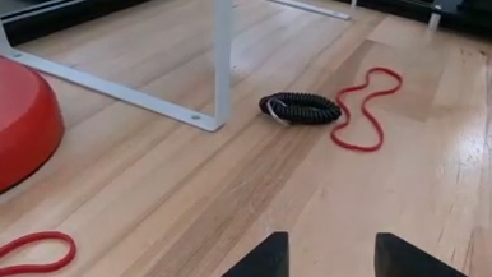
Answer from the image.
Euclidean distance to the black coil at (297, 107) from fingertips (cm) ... 21.2
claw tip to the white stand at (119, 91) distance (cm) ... 25.8
